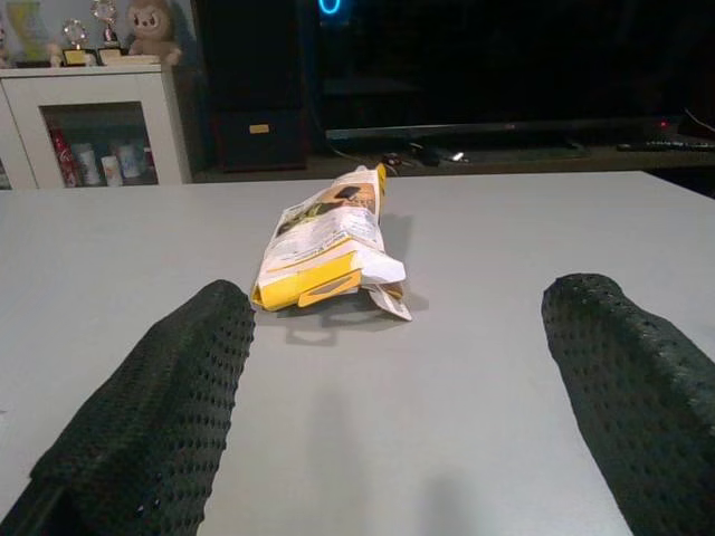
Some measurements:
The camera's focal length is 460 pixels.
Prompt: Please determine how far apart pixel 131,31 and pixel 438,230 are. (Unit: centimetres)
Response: 126.7 cm

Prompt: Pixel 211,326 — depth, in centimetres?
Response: 7.9 cm

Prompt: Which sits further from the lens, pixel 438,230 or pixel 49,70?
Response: Pixel 49,70

